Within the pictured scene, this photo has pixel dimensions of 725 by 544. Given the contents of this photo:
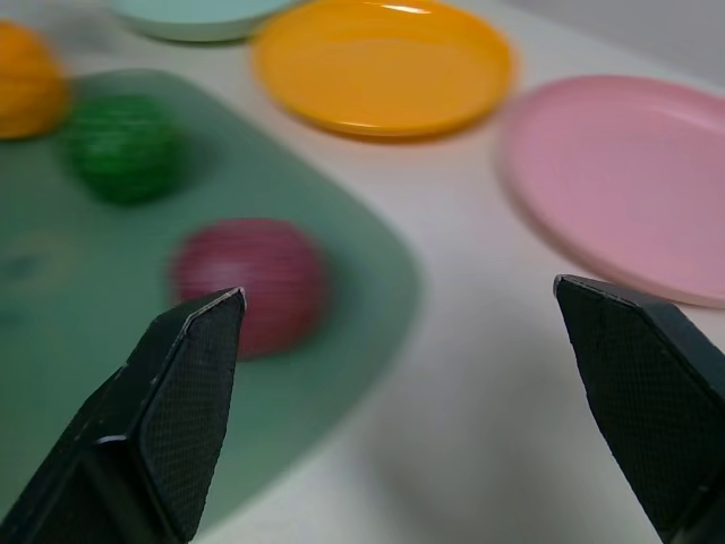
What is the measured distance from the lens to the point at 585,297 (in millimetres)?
89

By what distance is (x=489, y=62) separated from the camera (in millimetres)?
340

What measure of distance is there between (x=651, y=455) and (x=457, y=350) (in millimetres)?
127

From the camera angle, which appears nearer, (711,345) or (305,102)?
(711,345)

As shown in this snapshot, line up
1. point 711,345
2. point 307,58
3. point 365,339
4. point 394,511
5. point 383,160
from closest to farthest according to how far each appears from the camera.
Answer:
point 711,345 < point 394,511 < point 365,339 < point 383,160 < point 307,58

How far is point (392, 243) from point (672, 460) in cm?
17.7

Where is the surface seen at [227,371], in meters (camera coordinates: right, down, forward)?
(-0.026, 0.020, 0.089)

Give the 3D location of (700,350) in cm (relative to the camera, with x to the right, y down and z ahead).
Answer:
(5.1, 1.2, 6.5)

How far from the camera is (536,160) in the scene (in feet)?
0.886

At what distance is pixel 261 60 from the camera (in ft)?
1.094

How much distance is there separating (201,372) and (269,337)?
0.305ft

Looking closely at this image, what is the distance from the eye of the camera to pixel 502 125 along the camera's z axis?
300mm

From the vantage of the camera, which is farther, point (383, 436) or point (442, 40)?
point (442, 40)

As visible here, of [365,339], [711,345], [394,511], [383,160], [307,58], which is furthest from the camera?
[307,58]

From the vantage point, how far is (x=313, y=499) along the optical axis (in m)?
0.159

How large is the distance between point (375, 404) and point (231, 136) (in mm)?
196

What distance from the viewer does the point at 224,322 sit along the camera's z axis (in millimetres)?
88

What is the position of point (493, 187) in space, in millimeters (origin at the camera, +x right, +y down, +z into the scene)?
(81, -49, 263)

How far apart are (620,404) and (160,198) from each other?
238 millimetres

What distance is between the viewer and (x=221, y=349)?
0.086 metres

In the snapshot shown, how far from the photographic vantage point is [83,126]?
0.212 metres

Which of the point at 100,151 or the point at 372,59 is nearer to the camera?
the point at 100,151
